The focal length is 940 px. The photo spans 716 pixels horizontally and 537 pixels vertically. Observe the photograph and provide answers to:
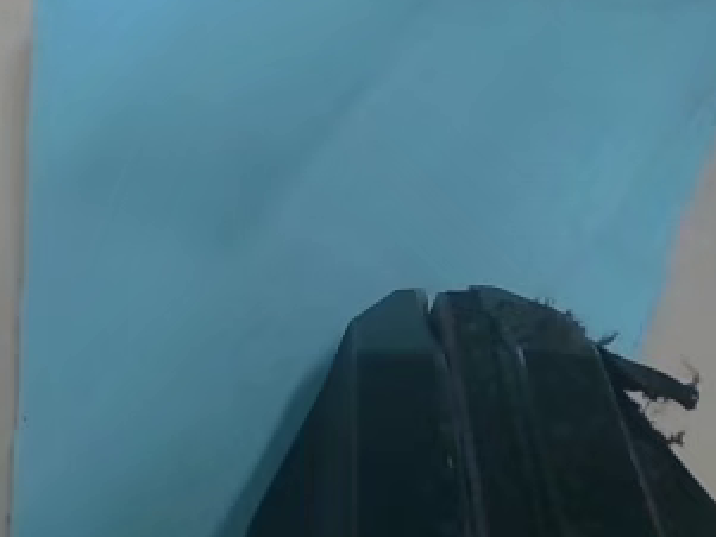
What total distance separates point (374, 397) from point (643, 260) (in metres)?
0.051

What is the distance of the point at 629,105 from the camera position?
0.372ft

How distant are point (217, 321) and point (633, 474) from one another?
0.143 feet

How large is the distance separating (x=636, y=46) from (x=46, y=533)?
0.285ft

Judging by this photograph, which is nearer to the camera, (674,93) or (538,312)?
(538,312)

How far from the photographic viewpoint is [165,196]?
0.317 ft

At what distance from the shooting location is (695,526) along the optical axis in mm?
63

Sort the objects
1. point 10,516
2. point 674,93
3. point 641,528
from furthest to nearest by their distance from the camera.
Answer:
point 674,93 > point 10,516 > point 641,528

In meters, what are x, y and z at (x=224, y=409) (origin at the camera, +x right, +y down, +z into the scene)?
(-0.012, 0.013, 0.088)

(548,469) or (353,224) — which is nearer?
(548,469)

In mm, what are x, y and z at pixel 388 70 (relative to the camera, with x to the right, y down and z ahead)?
(4, -23, 107)

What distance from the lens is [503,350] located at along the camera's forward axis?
72 mm

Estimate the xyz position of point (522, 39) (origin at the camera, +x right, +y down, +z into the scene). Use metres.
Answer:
(0.020, -0.028, 0.112)

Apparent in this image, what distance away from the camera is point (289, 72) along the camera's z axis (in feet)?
0.341

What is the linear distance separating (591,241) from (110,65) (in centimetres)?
5.7

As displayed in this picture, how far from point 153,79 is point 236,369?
34 millimetres

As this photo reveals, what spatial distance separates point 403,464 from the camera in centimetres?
6.4

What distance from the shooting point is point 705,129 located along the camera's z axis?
0.118 m

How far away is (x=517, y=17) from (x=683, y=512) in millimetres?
68

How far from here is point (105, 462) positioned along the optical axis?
85 millimetres

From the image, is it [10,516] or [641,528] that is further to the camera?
[10,516]

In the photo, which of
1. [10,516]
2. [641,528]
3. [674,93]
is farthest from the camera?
[674,93]

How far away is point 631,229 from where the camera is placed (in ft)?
0.355
